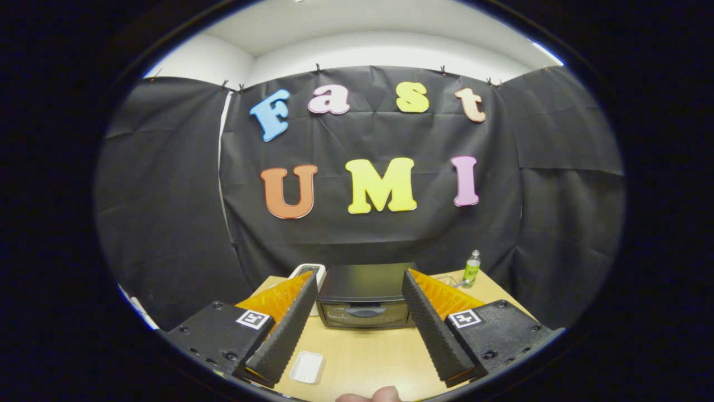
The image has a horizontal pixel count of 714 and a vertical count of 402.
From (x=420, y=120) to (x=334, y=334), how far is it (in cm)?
114.2

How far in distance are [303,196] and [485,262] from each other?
1176 millimetres

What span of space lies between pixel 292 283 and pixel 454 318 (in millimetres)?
114

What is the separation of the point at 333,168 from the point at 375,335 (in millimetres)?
858

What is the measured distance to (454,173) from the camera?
2.827 ft

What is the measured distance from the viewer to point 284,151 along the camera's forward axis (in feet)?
2.889

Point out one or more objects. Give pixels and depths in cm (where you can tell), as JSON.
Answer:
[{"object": "wooden table", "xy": [368, 357]}, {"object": "black toaster oven", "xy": [365, 298], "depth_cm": 42.1}, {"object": "green bottle", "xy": [471, 268], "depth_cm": 58.3}, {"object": "small white tray", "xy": [306, 367]}]

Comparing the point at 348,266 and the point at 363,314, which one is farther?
the point at 348,266

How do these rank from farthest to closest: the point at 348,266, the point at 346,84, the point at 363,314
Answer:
the point at 346,84
the point at 348,266
the point at 363,314

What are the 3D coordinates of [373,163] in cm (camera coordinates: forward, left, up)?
(89.6, -5.7, 23.2)

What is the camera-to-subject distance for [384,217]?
907mm

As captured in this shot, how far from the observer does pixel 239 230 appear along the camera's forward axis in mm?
874

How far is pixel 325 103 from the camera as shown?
33.69 inches

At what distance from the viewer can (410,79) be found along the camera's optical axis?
0.773m

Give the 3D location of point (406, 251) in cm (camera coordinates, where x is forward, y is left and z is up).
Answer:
(90.0, -23.7, -29.0)

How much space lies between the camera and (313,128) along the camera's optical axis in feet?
2.870

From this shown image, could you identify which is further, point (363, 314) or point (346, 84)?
point (346, 84)

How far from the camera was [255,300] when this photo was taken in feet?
0.271
